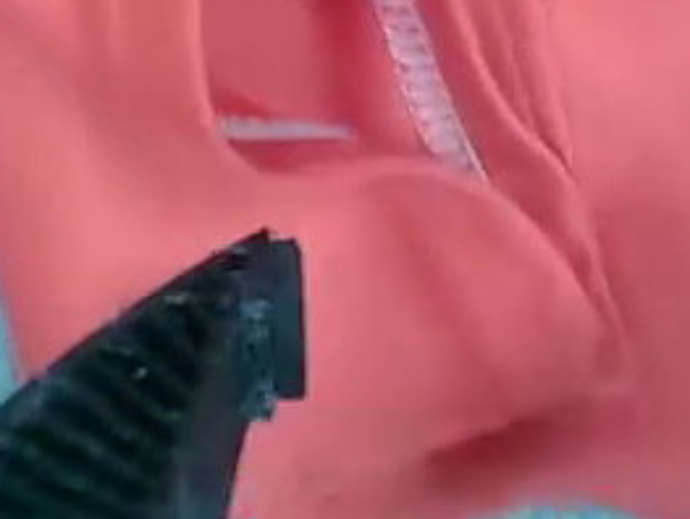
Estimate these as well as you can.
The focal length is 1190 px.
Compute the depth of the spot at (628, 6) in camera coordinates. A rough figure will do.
approx. 15 cm
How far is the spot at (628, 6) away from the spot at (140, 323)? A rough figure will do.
approx. 8 cm
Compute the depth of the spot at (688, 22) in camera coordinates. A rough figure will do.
approx. 15 cm
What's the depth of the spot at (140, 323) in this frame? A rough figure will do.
approx. 12 cm
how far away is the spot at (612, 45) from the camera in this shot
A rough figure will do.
approx. 15 cm
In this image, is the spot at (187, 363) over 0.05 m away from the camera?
yes
